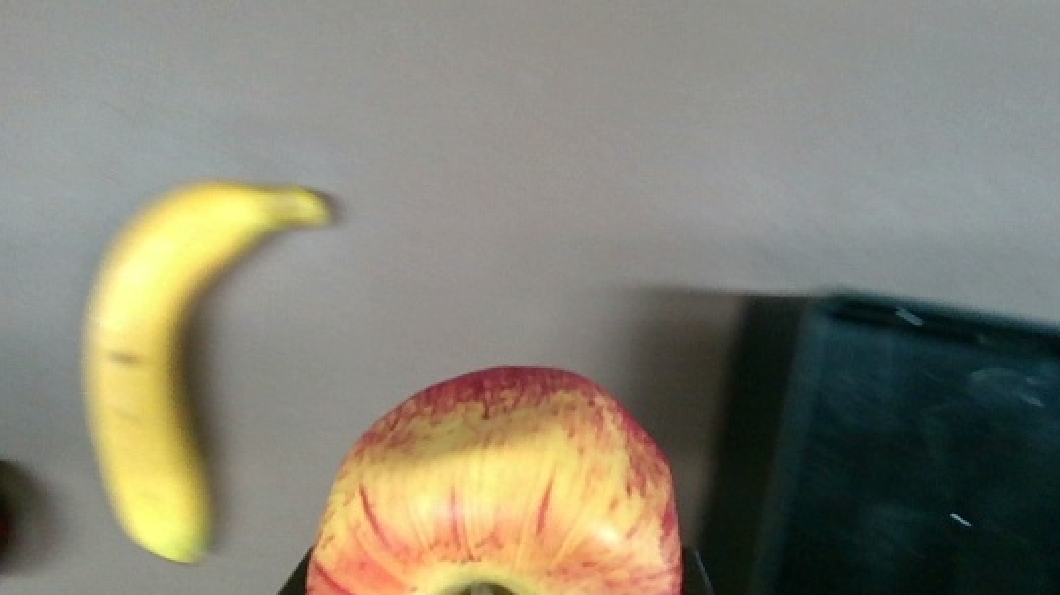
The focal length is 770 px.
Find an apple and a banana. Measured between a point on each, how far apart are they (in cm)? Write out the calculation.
Apple: at (493, 570), depth ≈ 12.1 cm
Banana: at (199, 229), depth ≈ 34.1 cm
Difference across the image ≈ 16.8 cm
Depth difference = 34.1 − 12.1 = 22.0 cm
Distance = √(difference across the image² + depth difference²) = √(16.8² + 22.0²) = 27.7 cm
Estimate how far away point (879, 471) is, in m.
0.420
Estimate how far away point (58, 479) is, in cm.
37.9
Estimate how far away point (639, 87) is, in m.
0.386
